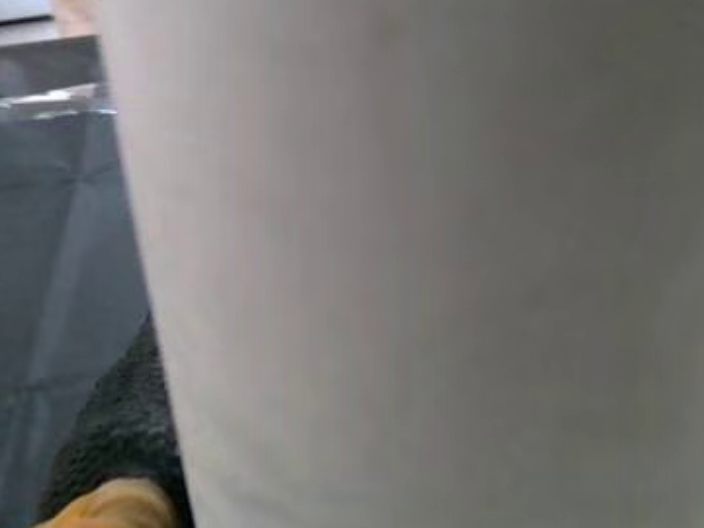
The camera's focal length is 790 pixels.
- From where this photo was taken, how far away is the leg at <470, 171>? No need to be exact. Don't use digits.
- four centimetres
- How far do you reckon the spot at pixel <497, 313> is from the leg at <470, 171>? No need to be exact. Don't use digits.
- one centimetre
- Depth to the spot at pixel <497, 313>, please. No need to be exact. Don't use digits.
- five centimetres
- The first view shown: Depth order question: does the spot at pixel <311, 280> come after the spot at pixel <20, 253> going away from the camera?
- nope
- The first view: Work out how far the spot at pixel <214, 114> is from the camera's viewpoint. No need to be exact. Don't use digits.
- five centimetres
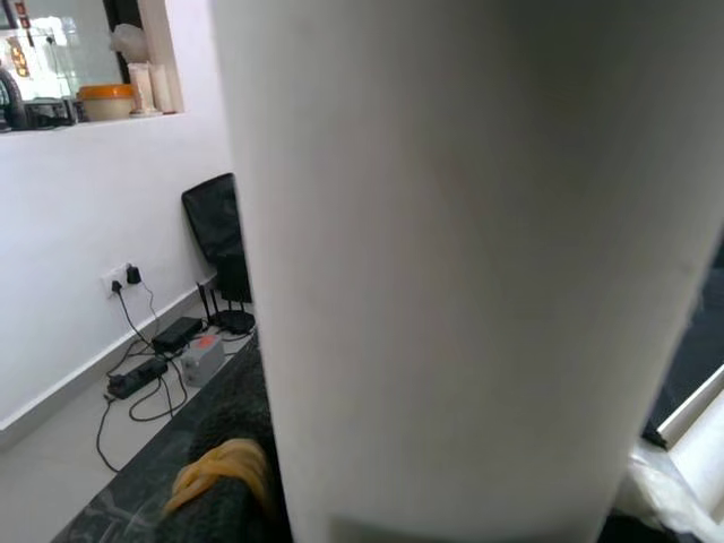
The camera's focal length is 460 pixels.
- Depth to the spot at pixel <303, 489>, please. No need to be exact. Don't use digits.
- six centimetres
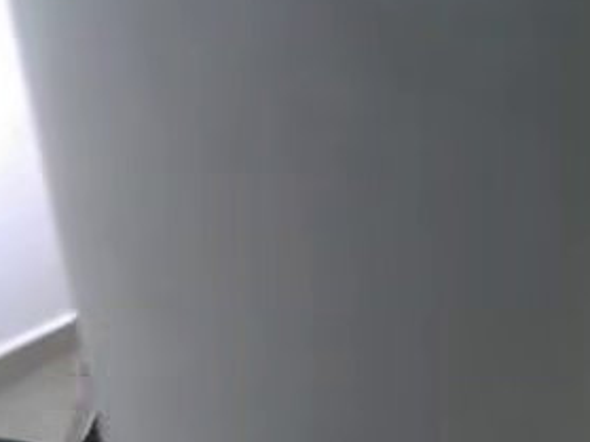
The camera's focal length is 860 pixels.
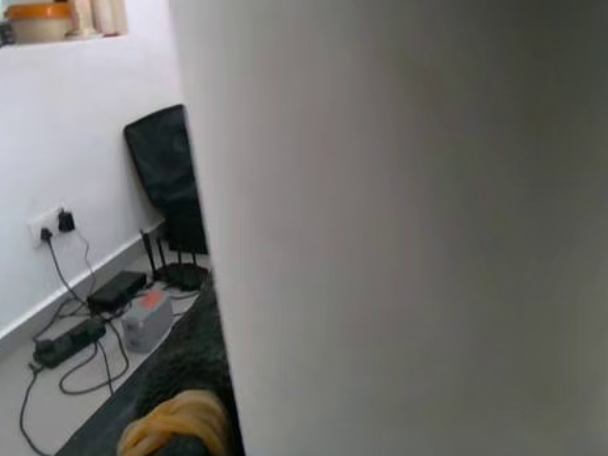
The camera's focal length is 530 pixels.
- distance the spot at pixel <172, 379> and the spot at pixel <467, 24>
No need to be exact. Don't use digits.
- six centimetres
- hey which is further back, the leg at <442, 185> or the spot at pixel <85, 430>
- the spot at pixel <85, 430>
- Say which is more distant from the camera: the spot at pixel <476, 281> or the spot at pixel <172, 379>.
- the spot at pixel <172, 379>
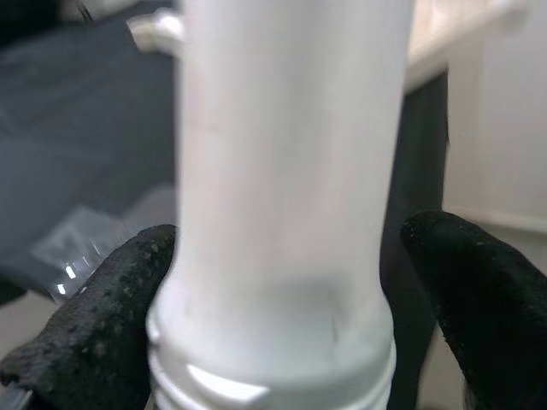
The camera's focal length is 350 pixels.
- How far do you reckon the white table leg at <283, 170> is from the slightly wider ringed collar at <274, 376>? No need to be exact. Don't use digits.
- three centimetres
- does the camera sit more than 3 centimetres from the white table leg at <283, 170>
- yep
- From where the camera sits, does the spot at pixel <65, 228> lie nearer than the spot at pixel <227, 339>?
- nope
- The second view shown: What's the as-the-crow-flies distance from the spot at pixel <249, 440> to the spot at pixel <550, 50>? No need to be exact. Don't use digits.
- six centimetres
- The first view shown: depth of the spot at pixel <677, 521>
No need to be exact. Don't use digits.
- six centimetres
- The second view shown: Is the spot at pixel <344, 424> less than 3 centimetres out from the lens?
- nope
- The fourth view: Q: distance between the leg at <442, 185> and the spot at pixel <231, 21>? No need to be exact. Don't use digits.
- two centimetres
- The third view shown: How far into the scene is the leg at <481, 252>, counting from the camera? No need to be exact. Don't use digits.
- four centimetres
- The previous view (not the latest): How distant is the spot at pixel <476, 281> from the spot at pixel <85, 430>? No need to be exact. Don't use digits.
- thirty-five centimetres
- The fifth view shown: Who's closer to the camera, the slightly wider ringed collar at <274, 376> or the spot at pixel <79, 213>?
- the slightly wider ringed collar at <274, 376>
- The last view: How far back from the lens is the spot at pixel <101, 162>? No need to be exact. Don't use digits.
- thirty-six centimetres
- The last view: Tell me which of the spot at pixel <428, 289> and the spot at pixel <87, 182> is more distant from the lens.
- the spot at pixel <87, 182>
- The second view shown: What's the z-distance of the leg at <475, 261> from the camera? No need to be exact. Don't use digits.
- five centimetres
